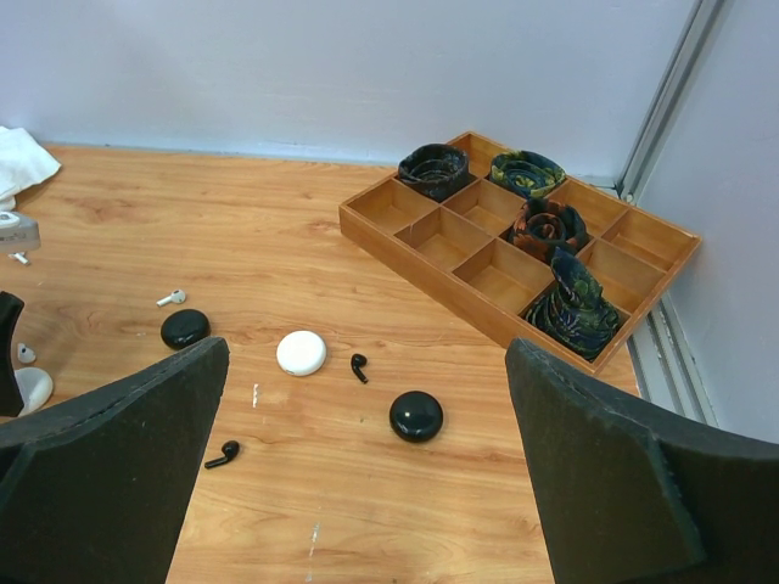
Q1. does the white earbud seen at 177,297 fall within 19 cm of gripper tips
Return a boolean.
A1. false

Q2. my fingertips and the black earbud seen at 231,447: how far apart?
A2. 0.32 m

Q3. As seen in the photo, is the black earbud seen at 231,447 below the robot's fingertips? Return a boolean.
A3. true

